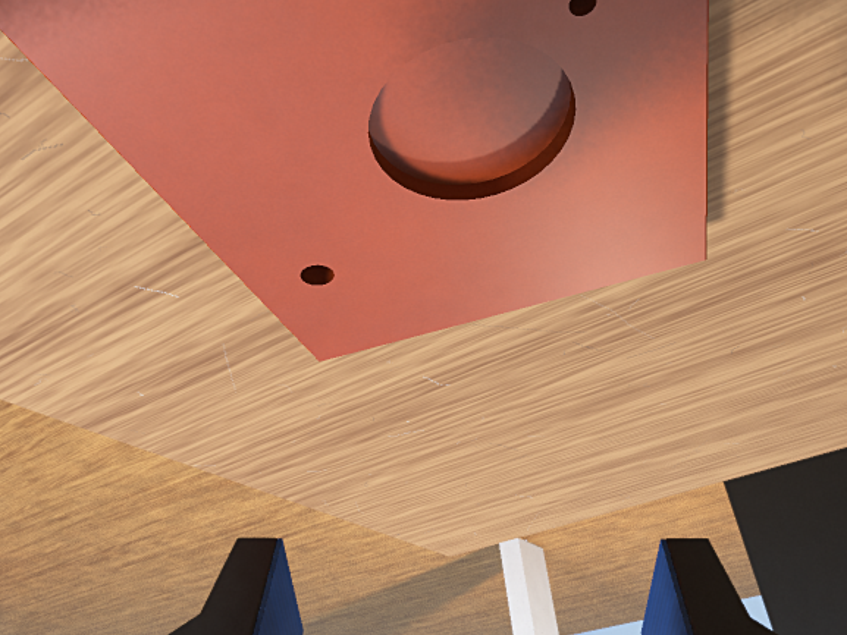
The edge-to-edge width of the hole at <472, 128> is 41 mm.
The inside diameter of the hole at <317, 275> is 8 mm.
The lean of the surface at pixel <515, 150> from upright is 90 deg.
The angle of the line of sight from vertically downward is 57 deg.
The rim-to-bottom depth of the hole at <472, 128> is 5 mm.
